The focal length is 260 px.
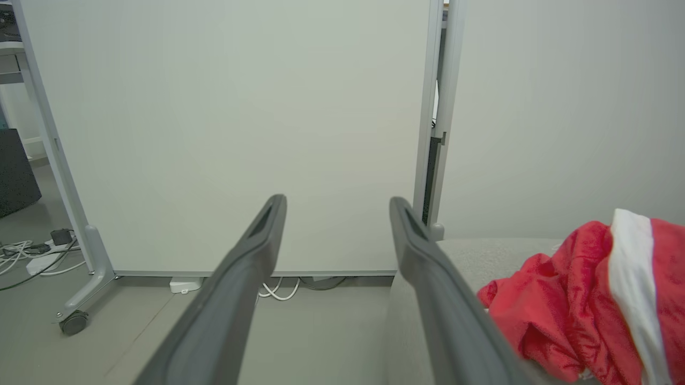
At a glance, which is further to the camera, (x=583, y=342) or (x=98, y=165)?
(x=98, y=165)

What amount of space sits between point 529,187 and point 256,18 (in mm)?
801

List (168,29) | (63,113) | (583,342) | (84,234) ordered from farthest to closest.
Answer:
(84,234) → (63,113) → (168,29) → (583,342)

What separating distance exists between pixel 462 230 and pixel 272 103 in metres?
0.628

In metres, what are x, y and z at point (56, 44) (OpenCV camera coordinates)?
(-0.696, -0.360, 0.583)

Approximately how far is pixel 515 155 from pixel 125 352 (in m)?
1.121

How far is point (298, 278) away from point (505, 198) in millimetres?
674

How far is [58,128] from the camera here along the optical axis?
65.7 centimetres

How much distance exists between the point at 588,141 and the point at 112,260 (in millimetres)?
1417

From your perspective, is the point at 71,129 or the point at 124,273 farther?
the point at 124,273

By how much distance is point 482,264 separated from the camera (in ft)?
1.290

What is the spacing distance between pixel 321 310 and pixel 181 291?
46.9 centimetres

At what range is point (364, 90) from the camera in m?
0.624

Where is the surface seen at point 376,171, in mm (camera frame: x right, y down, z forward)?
(89, -56, 698)

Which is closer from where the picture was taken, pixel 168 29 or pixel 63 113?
pixel 168 29

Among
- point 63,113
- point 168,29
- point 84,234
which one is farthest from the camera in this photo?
point 84,234

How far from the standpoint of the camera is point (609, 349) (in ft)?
0.632

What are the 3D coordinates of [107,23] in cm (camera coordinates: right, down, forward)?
(-54.5, -39.2, 57.0)

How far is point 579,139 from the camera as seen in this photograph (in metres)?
0.649

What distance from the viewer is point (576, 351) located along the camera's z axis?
0.208 meters

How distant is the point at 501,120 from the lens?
2.100 ft

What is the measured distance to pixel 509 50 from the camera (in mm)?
580

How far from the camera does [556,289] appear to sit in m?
0.245
